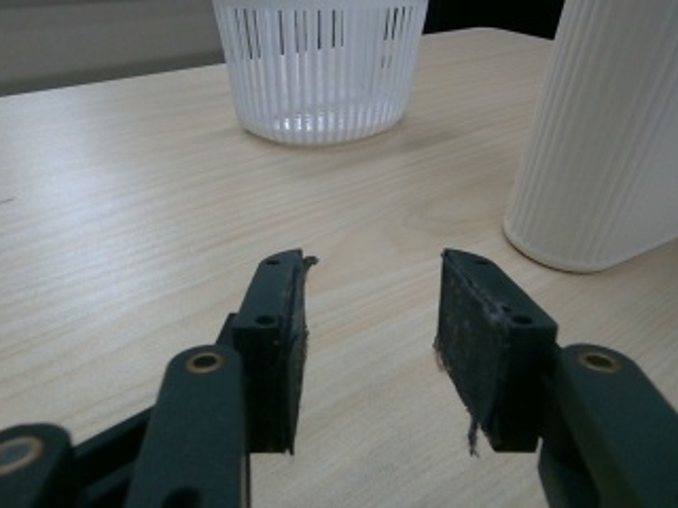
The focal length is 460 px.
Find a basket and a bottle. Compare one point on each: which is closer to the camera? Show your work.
Basket: pixel (318, 64), depth ≈ 27.2 cm
Bottle: pixel (634, 128), depth ≈ 17.1 cm
Compare the depths: 17.1 < 27.2
Closer: bottle
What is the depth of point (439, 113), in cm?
37.3
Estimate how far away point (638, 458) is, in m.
0.05
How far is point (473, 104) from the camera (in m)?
0.39
